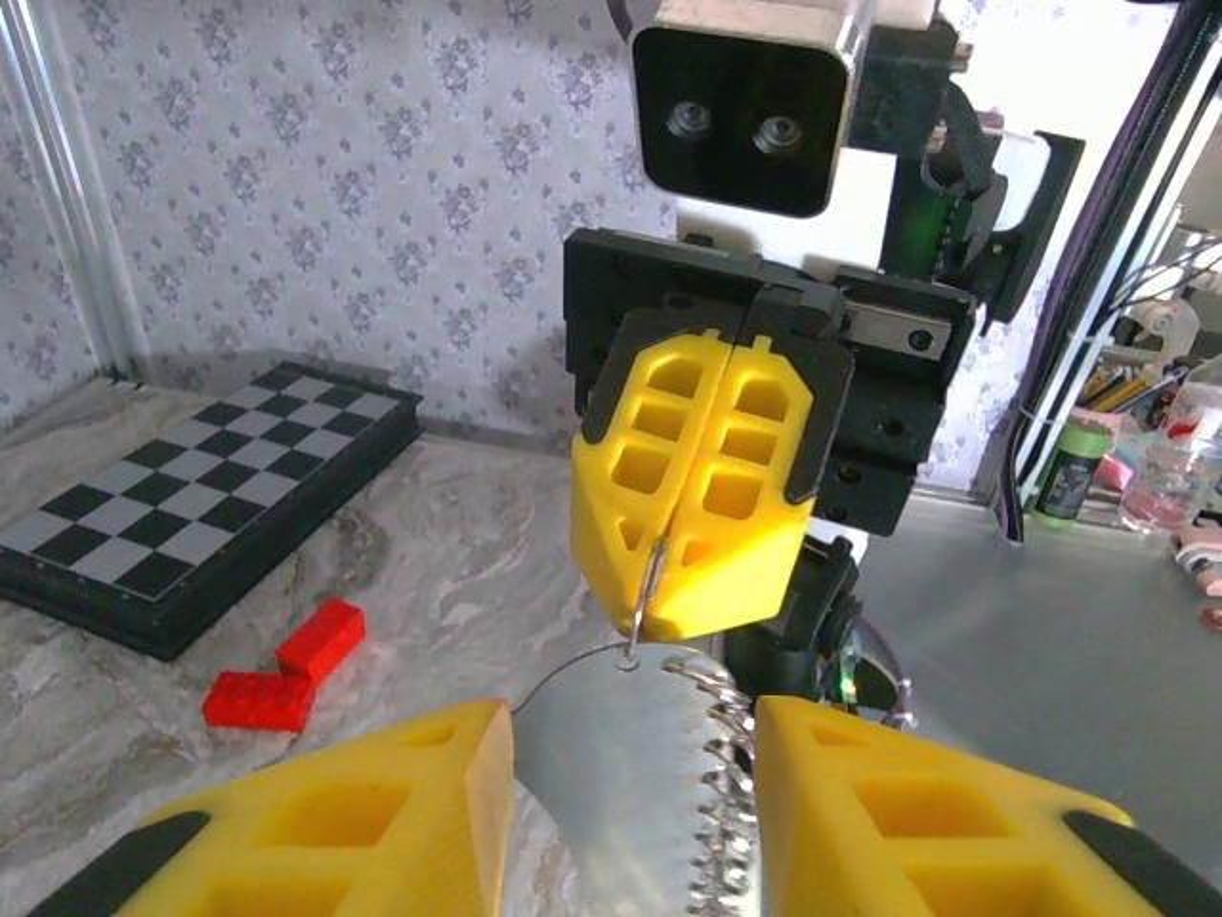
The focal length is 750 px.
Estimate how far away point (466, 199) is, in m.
0.74
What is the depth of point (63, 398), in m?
0.82
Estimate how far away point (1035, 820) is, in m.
0.06
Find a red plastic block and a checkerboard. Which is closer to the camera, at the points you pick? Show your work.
Red plastic block: at (273, 702), depth ≈ 49.6 cm
Checkerboard: at (142, 553), depth ≈ 56.6 cm
Compare the depths: 49.6 < 56.6
Closer: red plastic block
